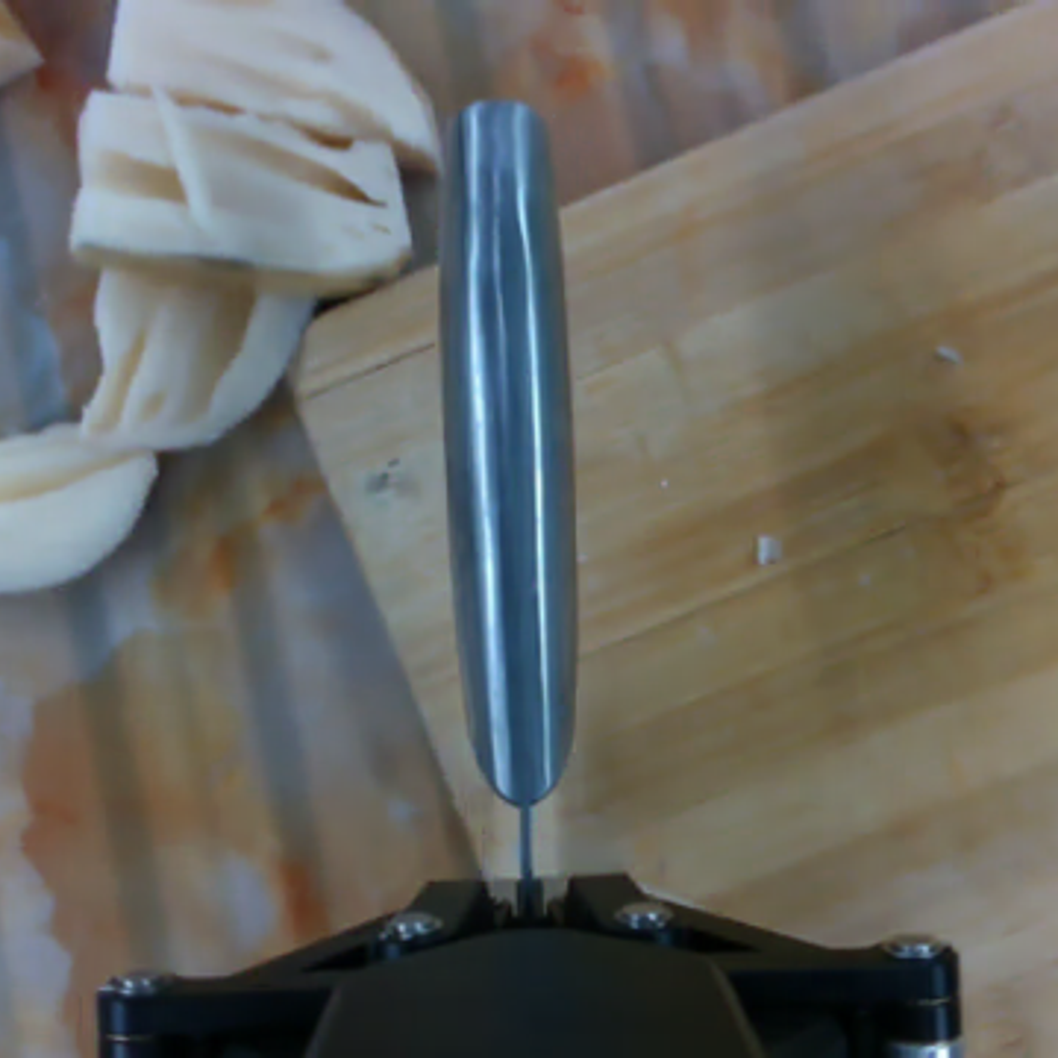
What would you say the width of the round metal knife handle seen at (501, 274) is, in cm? about 1.5 cm
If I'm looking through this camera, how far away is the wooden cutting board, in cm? about 30.0 cm
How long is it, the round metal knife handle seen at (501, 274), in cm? about 8.6 cm
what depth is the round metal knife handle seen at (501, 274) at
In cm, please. about 15.9 cm
